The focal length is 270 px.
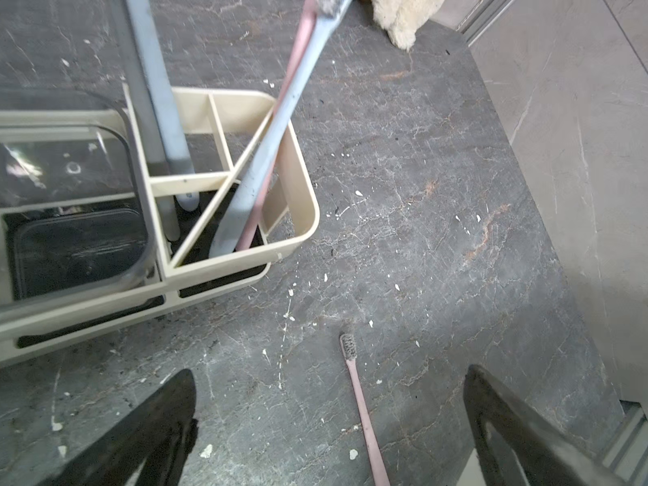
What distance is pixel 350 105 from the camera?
0.341m

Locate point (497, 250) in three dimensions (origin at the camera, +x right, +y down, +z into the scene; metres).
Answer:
(0.255, 0.009, 0.392)

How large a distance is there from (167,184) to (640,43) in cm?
66.5

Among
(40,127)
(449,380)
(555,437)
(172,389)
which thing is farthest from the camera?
(449,380)

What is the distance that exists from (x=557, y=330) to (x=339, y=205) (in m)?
0.384

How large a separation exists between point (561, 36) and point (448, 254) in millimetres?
468

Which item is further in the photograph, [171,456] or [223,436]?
[223,436]

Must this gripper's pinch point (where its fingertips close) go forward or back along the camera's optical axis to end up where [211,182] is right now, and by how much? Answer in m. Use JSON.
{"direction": "forward", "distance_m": 0.029}

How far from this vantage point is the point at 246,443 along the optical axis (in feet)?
0.649

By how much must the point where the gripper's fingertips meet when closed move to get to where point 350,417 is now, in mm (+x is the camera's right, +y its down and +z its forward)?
(20, 90, 137)

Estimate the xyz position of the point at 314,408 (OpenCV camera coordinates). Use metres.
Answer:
(-0.007, 0.124, 0.223)

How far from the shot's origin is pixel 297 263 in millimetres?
251

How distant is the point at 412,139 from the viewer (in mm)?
378

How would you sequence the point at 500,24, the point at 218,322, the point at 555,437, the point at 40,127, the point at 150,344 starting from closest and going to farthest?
the point at 555,437
the point at 40,127
the point at 150,344
the point at 218,322
the point at 500,24

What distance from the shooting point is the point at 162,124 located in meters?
0.122

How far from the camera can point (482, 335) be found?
1.080 feet

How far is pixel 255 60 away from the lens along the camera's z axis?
0.969ft

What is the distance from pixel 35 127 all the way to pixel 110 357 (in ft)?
0.429

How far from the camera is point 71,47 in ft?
0.715

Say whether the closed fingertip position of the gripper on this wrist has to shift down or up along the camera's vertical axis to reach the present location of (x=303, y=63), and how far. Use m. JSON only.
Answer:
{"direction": "up", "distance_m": 0.125}

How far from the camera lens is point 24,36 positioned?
20.6 cm

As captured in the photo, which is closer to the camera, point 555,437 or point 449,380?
point 555,437

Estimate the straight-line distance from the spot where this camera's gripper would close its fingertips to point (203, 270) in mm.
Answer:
66

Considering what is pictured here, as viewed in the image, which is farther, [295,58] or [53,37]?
[53,37]

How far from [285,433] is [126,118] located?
0.212 m

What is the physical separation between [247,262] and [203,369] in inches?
4.42

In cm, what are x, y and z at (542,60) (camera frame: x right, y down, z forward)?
(41.8, -32.5, 49.5)
